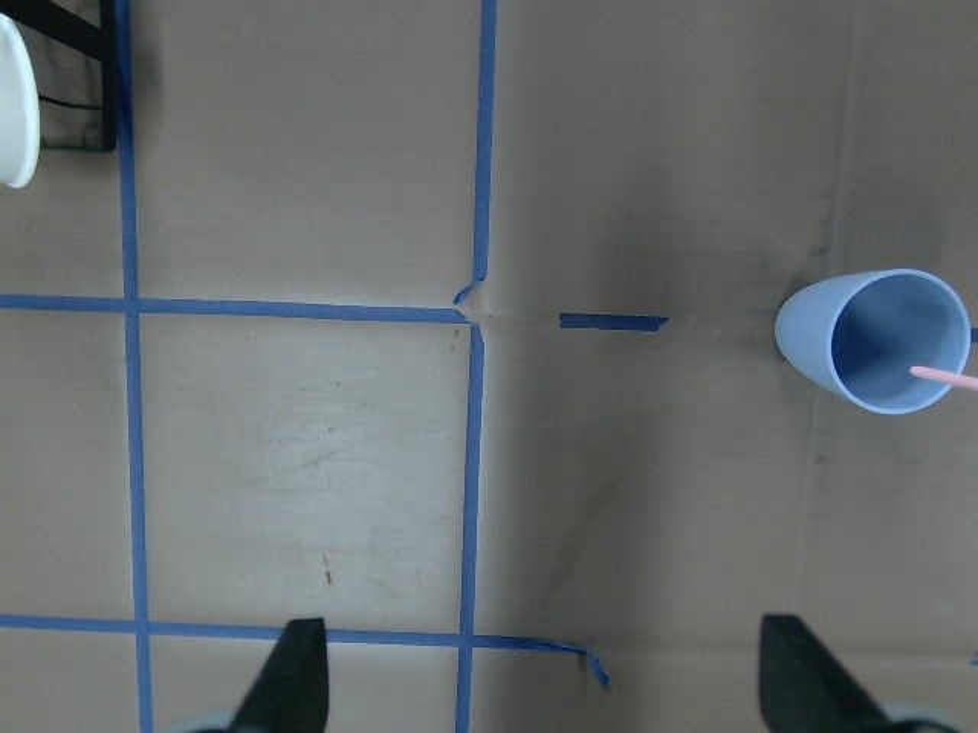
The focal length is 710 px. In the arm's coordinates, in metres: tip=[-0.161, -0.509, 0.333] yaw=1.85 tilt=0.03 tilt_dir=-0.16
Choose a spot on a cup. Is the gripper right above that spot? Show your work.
Cup: at (853, 332)
Going straight down, the gripper lands at: (517, 385)
Offset right in the picture ≈ 0.228 m
Offset up in the picture ≈ 0.036 m
Picture right, in the arm's axes = (cos(yaw), sin(yaw)) = (cos(1.85), sin(1.85)) = (-0.276, 0.961)
Picture up, in the arm's axes = (-sin(yaw), cos(yaw)) = (-0.961, -0.276)
Move = offset right · picture right + offset up · picture up = 0.228 · (-0.276, 0.961) + 0.036 · (-0.961, -0.276) = (-0.098, 0.209) m
Target = tip + move = (-0.161, -0.509) + (-0.098, 0.209) = (-0.259, -0.300) m
Distance to move = √((-0.098)² + 0.209²) = 0.231 m
Lined up (within 0.02 m)? 0.231 ≥ 0.02, so no
